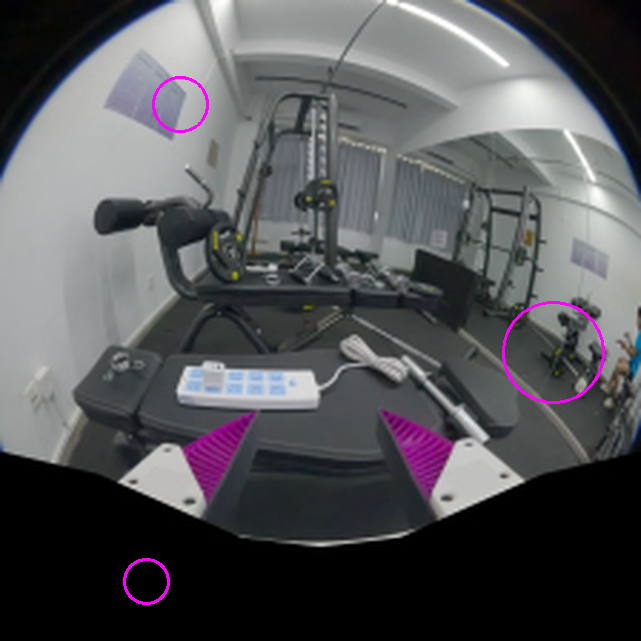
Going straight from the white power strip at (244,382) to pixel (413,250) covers 5.32 metres.
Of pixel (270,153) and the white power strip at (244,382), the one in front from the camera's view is the white power strip at (244,382).
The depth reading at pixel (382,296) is 1.10 metres.
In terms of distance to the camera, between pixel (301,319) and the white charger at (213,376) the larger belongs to pixel (301,319).
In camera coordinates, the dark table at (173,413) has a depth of 0.40 metres.
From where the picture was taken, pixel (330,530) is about 0.64 metres away.
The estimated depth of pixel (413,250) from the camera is 5.07 metres.
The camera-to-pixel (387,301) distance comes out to 1.12 metres.
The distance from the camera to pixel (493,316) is 3.24 metres.
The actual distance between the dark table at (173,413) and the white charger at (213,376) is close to 0.12 metres.
